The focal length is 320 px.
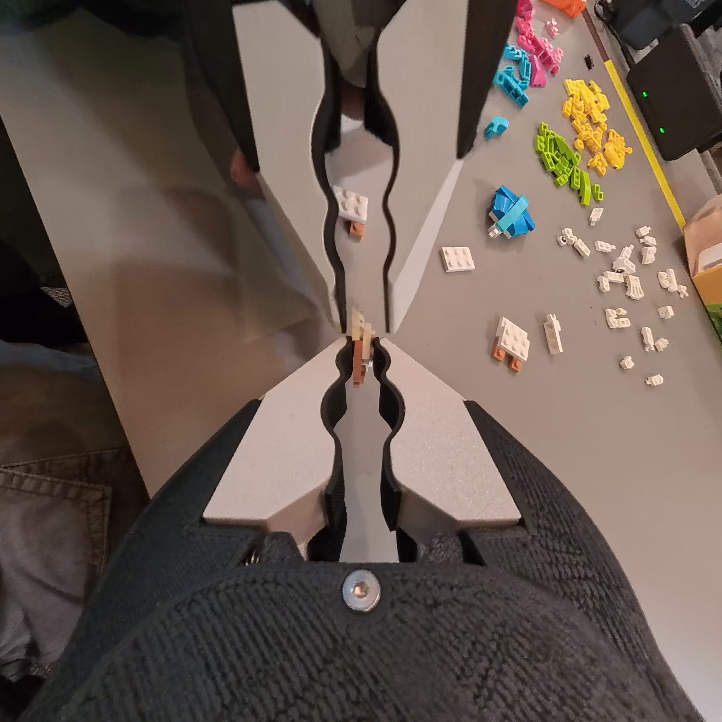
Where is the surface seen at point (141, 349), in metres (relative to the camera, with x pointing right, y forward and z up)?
(-0.091, 0.134, 0.004)

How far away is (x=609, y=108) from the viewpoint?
0.379m

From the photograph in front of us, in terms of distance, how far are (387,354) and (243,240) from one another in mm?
100

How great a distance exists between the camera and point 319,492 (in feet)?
0.226

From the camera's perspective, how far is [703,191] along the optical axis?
448mm

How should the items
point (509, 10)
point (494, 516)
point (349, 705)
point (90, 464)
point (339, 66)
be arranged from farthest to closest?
point (90, 464)
point (339, 66)
point (509, 10)
point (494, 516)
point (349, 705)

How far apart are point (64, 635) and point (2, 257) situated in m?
0.301

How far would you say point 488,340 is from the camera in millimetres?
217

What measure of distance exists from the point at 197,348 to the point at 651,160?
0.555 meters

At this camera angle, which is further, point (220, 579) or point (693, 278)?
point (693, 278)

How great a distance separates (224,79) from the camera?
100 mm

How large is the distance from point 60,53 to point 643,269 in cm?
46.4

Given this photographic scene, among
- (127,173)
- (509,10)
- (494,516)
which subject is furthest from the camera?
(127,173)

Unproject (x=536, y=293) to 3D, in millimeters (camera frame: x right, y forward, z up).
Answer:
(136, 248, 52)

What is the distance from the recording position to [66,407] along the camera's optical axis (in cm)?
19.9

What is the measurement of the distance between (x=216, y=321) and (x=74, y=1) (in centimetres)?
16.3

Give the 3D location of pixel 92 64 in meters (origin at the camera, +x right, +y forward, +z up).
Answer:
(-0.123, 0.153, 0.136)

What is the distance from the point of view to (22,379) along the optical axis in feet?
0.674

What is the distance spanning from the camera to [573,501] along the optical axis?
6.7cm

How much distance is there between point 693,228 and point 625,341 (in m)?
0.224

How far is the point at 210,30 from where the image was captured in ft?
0.315

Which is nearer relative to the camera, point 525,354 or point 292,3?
point 292,3

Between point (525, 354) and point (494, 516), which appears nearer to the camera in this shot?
point (494, 516)
